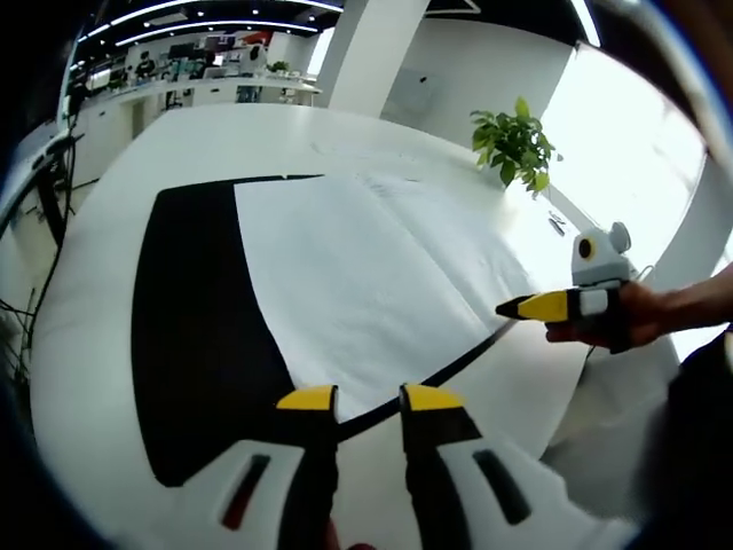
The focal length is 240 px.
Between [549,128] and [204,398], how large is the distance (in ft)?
9.356

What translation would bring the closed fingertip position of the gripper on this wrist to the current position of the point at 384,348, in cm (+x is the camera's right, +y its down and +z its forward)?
(0.7, -0.3, 6.0)

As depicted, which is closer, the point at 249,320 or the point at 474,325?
the point at 249,320

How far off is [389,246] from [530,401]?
22.8cm

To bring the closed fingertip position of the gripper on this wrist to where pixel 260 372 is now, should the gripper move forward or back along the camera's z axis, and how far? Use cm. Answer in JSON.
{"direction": "forward", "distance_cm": 2.0}

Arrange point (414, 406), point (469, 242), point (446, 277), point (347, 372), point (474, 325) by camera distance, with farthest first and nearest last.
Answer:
point (469, 242) > point (446, 277) > point (474, 325) > point (347, 372) > point (414, 406)

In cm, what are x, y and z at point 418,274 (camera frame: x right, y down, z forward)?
(5.0, -0.1, 24.3)

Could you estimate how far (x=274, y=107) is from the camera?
68.2 cm

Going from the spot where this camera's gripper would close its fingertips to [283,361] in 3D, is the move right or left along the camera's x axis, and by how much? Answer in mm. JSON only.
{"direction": "left", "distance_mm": 61}

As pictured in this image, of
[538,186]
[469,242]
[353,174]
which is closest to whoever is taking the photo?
[469,242]

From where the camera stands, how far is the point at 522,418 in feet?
0.539

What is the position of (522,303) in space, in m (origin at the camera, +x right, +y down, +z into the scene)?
(0.136, 0.025, 0.183)

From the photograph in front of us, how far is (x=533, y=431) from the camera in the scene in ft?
0.511

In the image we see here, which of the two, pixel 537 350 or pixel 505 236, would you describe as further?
pixel 505 236

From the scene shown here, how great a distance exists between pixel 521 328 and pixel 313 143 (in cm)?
50.4

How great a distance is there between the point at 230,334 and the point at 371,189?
27.6 cm

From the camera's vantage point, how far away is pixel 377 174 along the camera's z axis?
0.388 m

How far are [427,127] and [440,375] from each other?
3.279 metres

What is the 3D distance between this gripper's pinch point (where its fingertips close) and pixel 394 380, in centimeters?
5.0

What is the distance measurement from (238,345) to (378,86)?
3.139 meters

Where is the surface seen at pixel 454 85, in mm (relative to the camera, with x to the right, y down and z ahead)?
(1043, -2342, 2164)

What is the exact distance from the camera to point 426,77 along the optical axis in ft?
7.783

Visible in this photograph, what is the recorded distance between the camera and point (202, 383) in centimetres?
11.5

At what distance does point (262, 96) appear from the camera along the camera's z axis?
3.235 metres

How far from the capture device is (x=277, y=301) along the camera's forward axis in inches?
6.90

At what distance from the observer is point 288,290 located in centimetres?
18.5

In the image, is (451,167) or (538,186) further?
(538,186)
